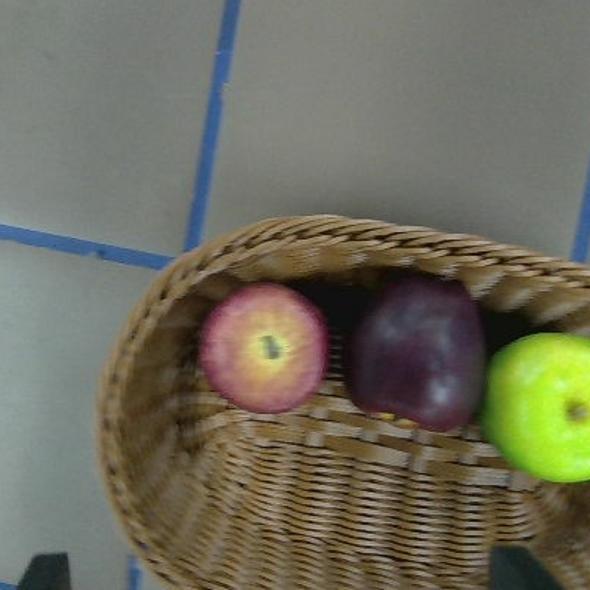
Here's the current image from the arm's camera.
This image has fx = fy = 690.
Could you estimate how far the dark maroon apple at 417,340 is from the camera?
approximately 35.3 cm

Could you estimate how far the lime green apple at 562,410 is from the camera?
approximately 35.1 cm

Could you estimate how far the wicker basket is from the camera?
approximately 43.0 cm

